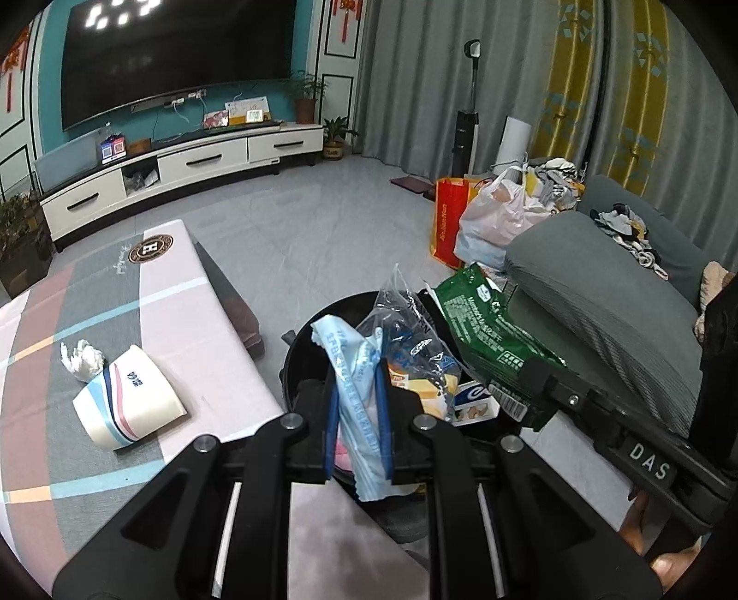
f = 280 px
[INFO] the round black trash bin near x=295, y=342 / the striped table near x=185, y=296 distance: 158mm
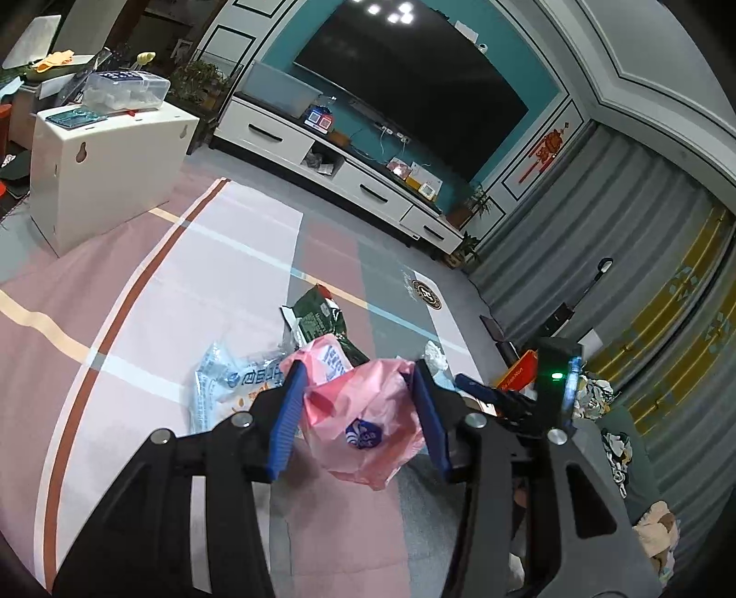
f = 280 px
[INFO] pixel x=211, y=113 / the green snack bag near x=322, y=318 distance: 1654mm
